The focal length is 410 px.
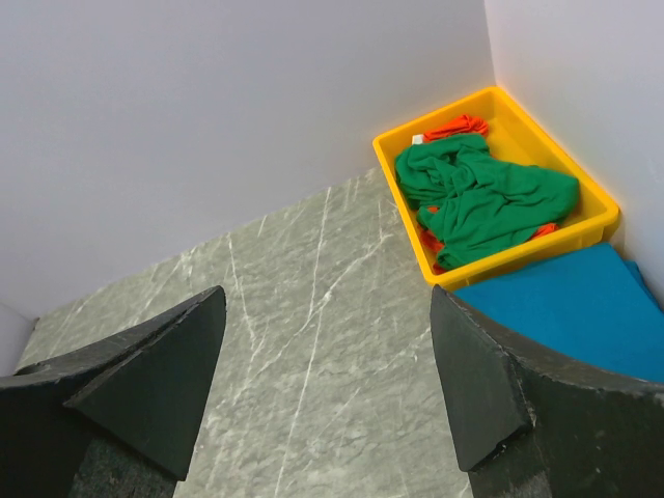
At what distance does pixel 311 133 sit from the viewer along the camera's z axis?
762 millimetres

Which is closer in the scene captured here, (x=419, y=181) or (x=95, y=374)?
(x=95, y=374)

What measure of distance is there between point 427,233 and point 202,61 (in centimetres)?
45.0

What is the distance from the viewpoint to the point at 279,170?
0.81m

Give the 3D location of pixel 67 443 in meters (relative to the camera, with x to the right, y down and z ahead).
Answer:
(-0.044, 0.031, 0.065)

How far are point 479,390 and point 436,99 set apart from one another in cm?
73.9

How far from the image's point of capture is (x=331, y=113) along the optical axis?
0.74 metres

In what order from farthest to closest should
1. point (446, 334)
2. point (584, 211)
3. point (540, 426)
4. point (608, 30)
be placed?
point (584, 211) > point (608, 30) > point (446, 334) > point (540, 426)

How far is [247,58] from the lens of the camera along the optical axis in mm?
656

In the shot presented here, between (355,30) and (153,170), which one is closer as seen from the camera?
(355,30)

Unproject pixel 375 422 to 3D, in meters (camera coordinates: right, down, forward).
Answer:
(0.043, 0.218, 0.506)

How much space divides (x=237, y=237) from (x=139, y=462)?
2.635ft

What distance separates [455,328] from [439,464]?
1.337ft

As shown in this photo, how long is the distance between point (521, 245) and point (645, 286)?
0.15 meters

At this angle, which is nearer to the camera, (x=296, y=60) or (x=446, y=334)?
(x=446, y=334)

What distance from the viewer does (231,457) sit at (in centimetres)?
55.2

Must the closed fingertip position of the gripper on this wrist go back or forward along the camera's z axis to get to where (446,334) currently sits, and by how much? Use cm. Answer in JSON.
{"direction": "back", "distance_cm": 2.6}

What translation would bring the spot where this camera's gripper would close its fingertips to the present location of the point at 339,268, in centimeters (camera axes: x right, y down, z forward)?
(0.5, 1.7, 54.6)

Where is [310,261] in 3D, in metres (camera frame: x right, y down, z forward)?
(-0.053, 0.026, 0.732)

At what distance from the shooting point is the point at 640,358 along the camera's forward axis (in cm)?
41.3

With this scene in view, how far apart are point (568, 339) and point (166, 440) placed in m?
0.47

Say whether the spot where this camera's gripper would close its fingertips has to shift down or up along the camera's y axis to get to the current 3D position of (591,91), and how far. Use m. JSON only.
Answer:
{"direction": "up", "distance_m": 0.197}

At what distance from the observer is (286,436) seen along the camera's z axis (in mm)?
540

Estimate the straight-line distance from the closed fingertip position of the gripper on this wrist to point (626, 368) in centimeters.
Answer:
41.0

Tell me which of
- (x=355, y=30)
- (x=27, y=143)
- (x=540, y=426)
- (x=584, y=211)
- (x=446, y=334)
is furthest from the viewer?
(x=27, y=143)

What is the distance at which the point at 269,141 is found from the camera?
76.1cm

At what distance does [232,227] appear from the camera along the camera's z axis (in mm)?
891
